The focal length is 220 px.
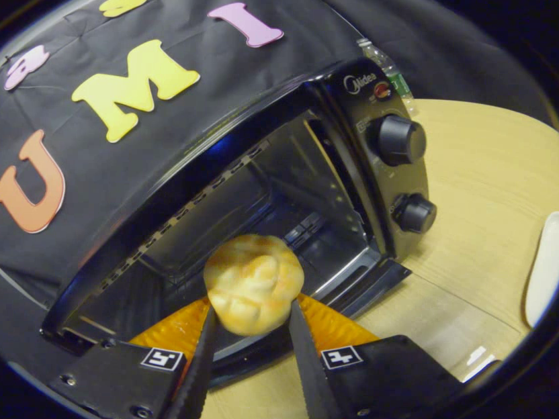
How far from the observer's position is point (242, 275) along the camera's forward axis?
11.5 centimetres

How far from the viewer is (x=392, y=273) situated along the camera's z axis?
0.573 ft

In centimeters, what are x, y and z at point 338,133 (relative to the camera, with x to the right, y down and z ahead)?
(3.5, -4.8, 11.2)

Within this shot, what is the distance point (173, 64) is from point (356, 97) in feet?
2.203

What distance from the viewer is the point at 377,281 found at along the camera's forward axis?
0.584 ft

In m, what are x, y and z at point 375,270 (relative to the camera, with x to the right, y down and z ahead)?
(0.094, 0.065, 0.183)

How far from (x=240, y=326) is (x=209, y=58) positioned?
0.754 m

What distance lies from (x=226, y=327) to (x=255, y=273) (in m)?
0.043

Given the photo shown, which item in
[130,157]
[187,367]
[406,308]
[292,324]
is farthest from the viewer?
[130,157]

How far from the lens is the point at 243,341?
16.1cm

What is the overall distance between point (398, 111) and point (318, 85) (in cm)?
6.8

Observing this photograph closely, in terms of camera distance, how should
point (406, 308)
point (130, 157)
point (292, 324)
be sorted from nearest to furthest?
point (292, 324), point (406, 308), point (130, 157)

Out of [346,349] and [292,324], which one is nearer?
[346,349]

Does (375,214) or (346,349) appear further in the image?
(375,214)

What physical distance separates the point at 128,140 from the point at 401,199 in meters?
0.648

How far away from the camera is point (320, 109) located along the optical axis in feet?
0.333

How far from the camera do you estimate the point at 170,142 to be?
52.2 centimetres

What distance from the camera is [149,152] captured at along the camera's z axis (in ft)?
1.653

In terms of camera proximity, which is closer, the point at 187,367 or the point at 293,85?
the point at 187,367

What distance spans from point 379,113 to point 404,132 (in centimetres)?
2.0

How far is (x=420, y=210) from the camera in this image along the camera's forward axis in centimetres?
14.9

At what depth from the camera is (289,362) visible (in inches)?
6.16

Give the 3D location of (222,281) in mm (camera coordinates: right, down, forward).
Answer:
(-32, 47, 114)
